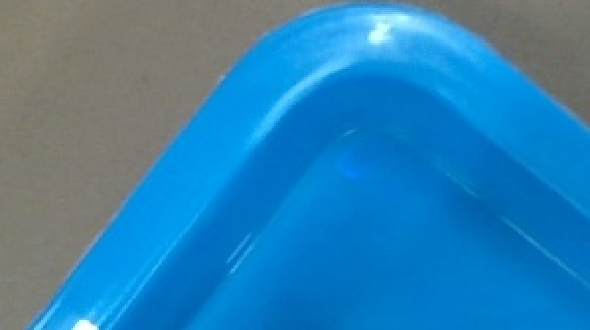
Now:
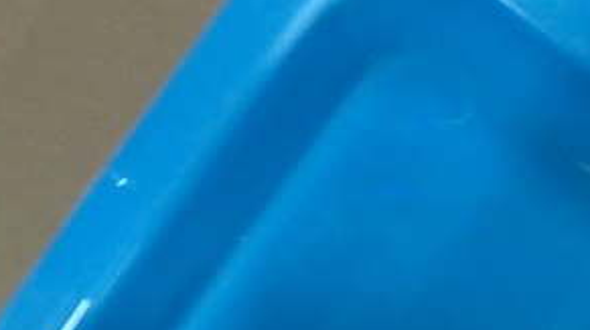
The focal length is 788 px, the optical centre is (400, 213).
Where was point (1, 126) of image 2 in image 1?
[9, 174]
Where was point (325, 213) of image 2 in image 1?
[293, 259]
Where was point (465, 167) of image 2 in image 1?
[415, 222]
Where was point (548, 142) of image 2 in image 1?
[486, 203]
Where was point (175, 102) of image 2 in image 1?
[169, 174]
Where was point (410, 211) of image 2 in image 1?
[367, 259]
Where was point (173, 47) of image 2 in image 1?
[164, 111]
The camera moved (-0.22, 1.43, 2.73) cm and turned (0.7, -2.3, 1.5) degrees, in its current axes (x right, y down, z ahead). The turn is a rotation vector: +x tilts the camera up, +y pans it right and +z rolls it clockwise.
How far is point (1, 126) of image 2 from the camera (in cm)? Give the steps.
Same point in image 1: (9, 174)
Lens distortion: small
With the camera's turn undone = (9, 174) rotated by (-0.7, 2.3, -1.5) degrees = (47, 194)
Parallax in y = 194 - 126 = 68 px
Pixels from centre = 194 - 213 = -19 px
Depth = (focal length * move down - pixels from centre * move ahead) / parallax = (788 * 1.43 - (-19) * 2.73) / 68 = (1126.84 - (-51.87)) / 68 = 1178.71 / 68 = 17.3 cm
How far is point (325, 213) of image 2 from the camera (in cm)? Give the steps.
Same point in image 1: (293, 259)
Lens distortion: small
With the camera's turn undone = (293, 259) rotated by (-0.7, 2.3, -1.5) degrees = (326, 271)
Parallax in y = 271 - 213 = 58 px
Pixels from centre = 271 - 213 = 58 px
Depth = (focal length * move down - pixels from centre * move ahead) / parallax = (788 * 1.43 - 58 * 2.73) / 58 = (1126.84 - 158.34) / 58 = 968.5 / 58 = 16.7 cm
